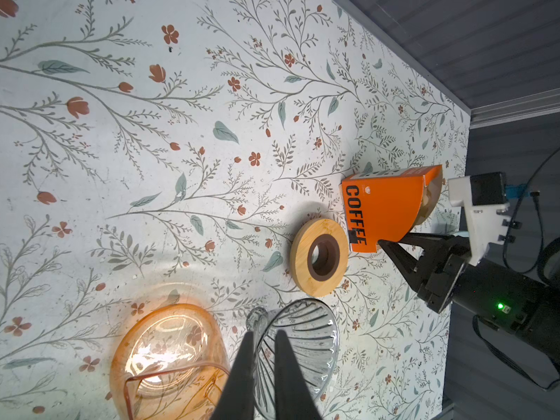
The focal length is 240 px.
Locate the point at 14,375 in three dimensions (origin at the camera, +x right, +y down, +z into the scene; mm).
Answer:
(-210, 123, 172)

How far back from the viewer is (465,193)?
27.3 cm

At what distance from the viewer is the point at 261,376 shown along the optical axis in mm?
237

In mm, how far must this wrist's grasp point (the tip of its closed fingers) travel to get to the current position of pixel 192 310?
171

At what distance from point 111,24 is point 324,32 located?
269mm

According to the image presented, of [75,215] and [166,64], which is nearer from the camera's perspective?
[75,215]

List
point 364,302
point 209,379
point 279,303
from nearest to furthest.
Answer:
point 209,379
point 279,303
point 364,302

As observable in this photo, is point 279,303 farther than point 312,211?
No

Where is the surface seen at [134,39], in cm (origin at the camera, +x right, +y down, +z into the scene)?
(-13.4, -14.7, 20.9)

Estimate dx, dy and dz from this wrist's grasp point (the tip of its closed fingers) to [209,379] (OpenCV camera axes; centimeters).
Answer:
(-7.4, 13.0, 17.0)

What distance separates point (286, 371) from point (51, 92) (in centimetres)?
25.2

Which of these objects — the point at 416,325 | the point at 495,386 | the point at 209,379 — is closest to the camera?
the point at 209,379

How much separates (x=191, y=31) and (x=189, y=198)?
16.1 centimetres

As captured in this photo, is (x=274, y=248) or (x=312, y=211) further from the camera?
(x=312, y=211)

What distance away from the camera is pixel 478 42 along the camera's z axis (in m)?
0.460

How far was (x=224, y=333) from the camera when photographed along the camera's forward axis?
275 mm

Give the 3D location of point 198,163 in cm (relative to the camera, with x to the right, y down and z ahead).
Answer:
(-8.8, -4.6, 24.7)

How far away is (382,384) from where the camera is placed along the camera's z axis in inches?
18.36

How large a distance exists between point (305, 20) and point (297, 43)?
0.033 meters

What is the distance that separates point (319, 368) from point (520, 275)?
0.227 m

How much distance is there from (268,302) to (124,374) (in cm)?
16.6

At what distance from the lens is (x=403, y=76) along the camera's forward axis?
45.9 cm

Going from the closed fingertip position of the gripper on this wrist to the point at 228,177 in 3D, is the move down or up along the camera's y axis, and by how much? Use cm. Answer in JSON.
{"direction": "up", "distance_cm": 8.6}

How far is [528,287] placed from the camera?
24.8cm

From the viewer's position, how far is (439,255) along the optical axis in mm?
285

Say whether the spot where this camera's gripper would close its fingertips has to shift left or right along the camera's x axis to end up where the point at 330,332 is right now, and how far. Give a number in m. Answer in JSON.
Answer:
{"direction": "right", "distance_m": 0.062}

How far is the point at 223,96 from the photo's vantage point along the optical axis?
260mm
